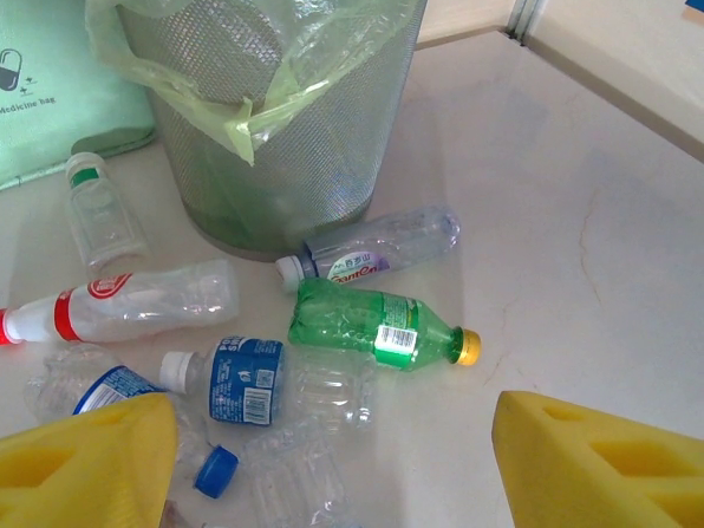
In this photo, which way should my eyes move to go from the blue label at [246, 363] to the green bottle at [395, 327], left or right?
Right
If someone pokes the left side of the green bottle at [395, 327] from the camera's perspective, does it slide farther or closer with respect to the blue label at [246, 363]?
Farther
